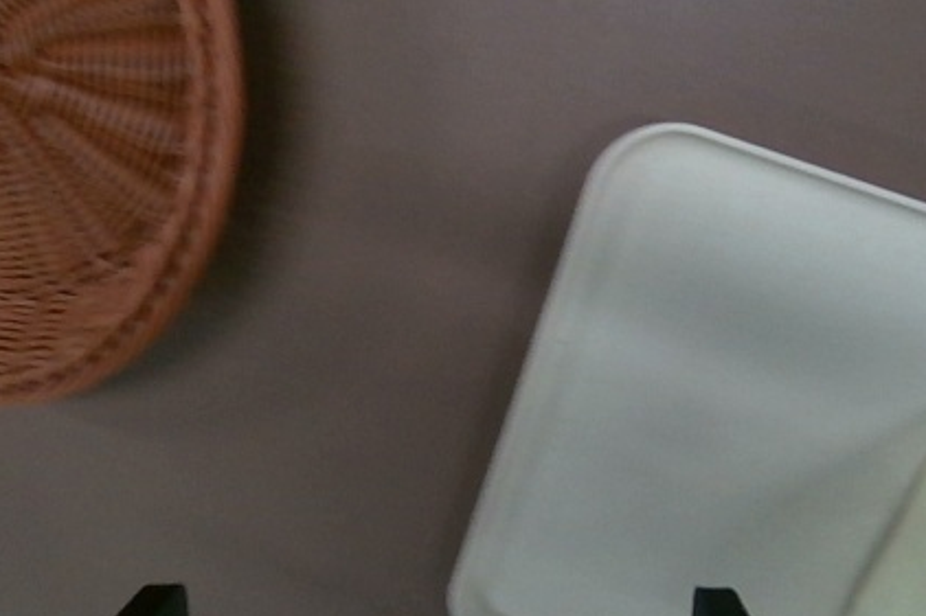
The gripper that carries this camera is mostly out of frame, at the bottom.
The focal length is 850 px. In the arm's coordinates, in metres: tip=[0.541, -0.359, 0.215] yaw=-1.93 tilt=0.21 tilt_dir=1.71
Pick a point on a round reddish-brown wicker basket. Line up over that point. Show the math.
Round reddish-brown wicker basket: at (25, 51)
Where the gripper would land: (568, 321)
Offset right in the picture ≈ -0.229 m
Offset up in the picture ≈ 0.113 m
Picture right, in the arm's axes = (cos(yaw), sin(yaw)) = (cos(-1.93), sin(-1.93)) = (-0.352, -0.936)
Picture up, in the arm's axes = (-sin(yaw), cos(yaw)) = (0.936, -0.352)
Move = offset right * picture right + offset up * picture up = -0.229 * (-0.352, -0.936) + 0.113 * (0.936, -0.352) = (0.186, 0.175) m
Target = tip + move = (0.541, -0.359) + (0.186, 0.175) = (0.727, -0.184) m
Distance to move = sqrt(0.186^2 + 0.175^2) = 0.255 m
Lined up already (within 0.02 m)? 0.255 >= 0.02, so no
